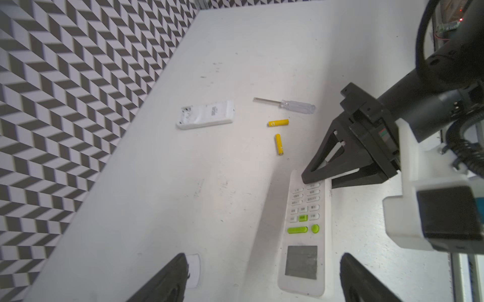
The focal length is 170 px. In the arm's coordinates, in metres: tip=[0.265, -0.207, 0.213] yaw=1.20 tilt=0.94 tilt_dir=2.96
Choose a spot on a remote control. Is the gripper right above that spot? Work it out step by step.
Remote control: at (305, 222)
Where the gripper would land: (282, 257)
Offset right in the image ~ 0.028 m
Offset up in the image ~ 0.032 m
Image right, in the arm's axes = (cos(yaw), sin(yaw)) = (cos(1.20), sin(1.20)) = (0.362, 0.932)
Image up, in the arm's axes = (-sin(yaw), cos(yaw)) = (-0.932, 0.362)
Move = offset right * image right + offset up * image up = 0.028 * (0.362, 0.932) + 0.032 * (-0.932, 0.362) = (-0.020, 0.038) m
New position = tip + move = (0.265, -0.207) + (-0.020, 0.038) = (0.245, -0.169) m
Length of the move = sqrt((-0.020)**2 + 0.038**2) = 0.043 m
Lined up (within 0.02 m)? 0.043 >= 0.02, so no
